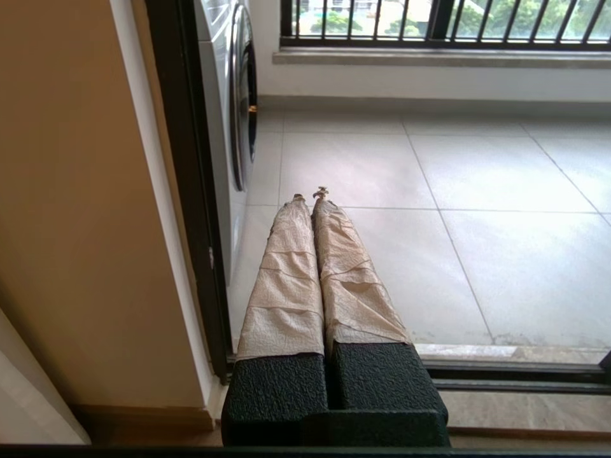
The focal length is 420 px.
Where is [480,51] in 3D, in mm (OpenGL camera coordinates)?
(771, 788, -1899)

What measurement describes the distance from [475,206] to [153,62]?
1.353m

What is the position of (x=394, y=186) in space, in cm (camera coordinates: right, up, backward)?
(33.8, 16.4, -161.9)

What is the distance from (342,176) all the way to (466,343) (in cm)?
79.3

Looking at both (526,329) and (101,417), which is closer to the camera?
(101,417)

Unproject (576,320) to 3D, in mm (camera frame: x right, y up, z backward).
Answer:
(750, -254, -1198)

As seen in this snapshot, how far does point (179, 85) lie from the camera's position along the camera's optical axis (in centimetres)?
45.0

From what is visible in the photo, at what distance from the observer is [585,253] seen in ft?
4.493

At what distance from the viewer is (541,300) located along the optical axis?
4.062 ft

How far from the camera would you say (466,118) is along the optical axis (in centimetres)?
192.2

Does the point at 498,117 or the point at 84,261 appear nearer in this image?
the point at 84,261

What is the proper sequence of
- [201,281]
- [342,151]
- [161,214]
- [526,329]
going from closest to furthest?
[161,214] → [201,281] → [526,329] → [342,151]

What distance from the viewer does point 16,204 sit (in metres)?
0.437

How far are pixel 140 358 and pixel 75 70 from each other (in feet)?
1.498

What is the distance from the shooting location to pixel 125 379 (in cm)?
68.3

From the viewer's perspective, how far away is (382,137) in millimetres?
1832

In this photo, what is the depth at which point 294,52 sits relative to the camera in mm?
1861

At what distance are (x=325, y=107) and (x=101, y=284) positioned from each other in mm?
1678

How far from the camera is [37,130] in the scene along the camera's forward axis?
0.386 meters

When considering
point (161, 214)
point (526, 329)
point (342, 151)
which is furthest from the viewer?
point (342, 151)

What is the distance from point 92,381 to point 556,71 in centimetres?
214.3

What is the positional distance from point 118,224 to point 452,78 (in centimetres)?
185.2

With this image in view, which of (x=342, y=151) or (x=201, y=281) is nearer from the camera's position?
(x=201, y=281)
